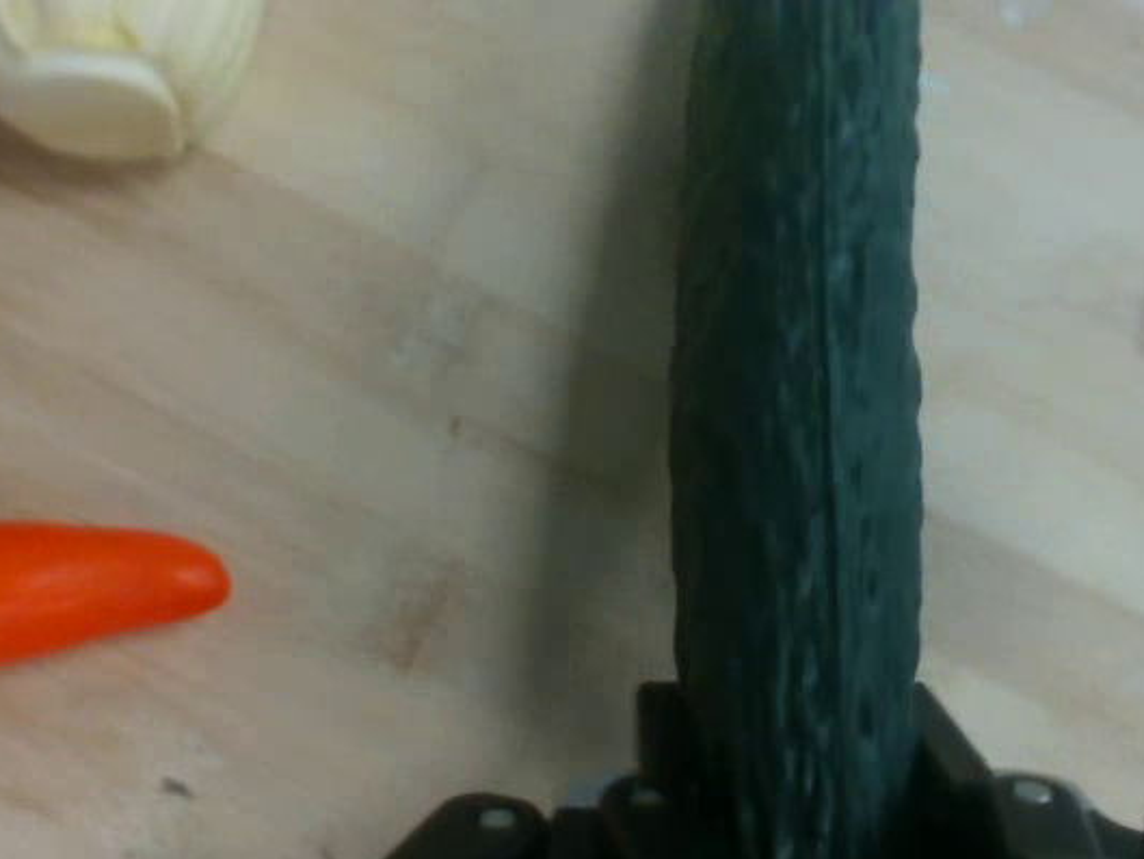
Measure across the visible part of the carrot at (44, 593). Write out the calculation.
Real span ~ 2.1 cm
Edge pixels: (29, 525), (57, 651)
Span in pixels = sqrt((57 - 29)**2 + (651 - 525)**2) = 129 px
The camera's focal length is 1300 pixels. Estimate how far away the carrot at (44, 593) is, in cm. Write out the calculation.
Distance = focal length * real span / span in pixels = 1300 * 2.1 / 129 = 21.2 cm
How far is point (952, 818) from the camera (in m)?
0.143
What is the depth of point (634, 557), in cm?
23.6
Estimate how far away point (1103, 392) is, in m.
0.255
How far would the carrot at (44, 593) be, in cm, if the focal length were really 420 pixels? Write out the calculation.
Distance = focal length * real span / span in pixels = 420 * 2.1 / 129 = 6.8 cm
